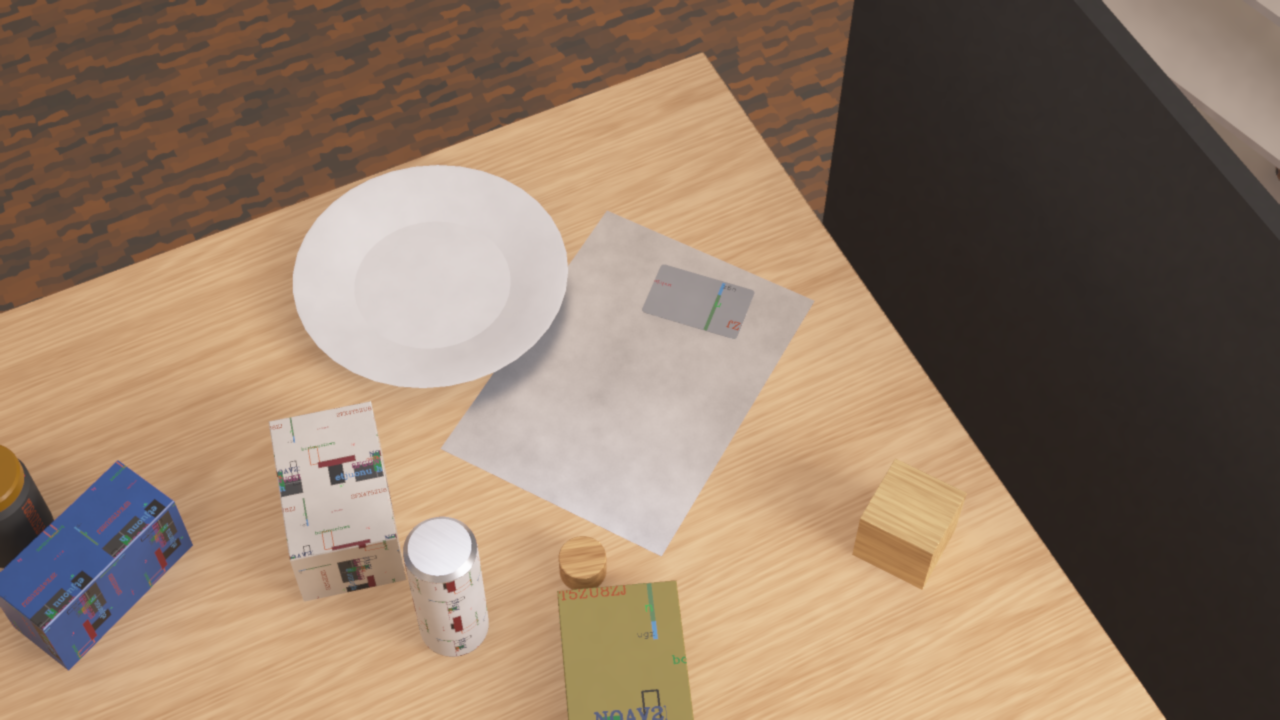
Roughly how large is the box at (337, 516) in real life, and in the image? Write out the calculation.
Physical span: about 14.2 cm
Opposite edges: (318, 412), (352, 591)
Apparent span = sqrt((352 - 318)^2 + (591 - 412)^2) = 182 px
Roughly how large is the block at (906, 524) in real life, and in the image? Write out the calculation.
Physical span: about 8.3 cm
Opposite edges: (884, 570), (931, 476)
Apparent span = sqrt((931 - 884)^2 + (570 - 476)^2) = 105 px
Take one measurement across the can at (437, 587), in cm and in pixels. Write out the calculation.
Physical span: about 5.1 cm
Opposite edges: (411, 592), (482, 580)
Apparent span = sqrt((482 - 411)^2 + (592 - 580)^2) = 72 px
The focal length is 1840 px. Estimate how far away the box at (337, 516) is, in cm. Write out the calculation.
Depth = focal length * physical span / apparent span = 1840 * 14.2 / 182 = 143.6 cm
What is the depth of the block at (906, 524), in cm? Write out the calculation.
Depth = focal length * physical span / apparent span = 1840 * 8.3 / 105 = 145.4 cm
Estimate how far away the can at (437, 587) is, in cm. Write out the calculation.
Depth = focal length * physical span / apparent span = 1840 * 5.1 / 72 = 130.3 cm
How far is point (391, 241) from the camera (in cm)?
161.7
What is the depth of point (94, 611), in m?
1.38
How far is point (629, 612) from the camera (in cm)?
138.6
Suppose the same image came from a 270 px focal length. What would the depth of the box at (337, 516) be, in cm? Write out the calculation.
Depth = focal length * physical span / apparent span = 270 * 14.2 / 182 = 21.1 cm
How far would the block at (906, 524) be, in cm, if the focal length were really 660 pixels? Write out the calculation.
Depth = focal length * physical span / apparent span = 660 * 8.3 / 105 = 52.2 cm
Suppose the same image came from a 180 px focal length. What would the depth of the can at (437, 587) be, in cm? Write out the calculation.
Depth = focal length * physical span / apparent span = 180 * 5.1 / 72 = 12.7 cm
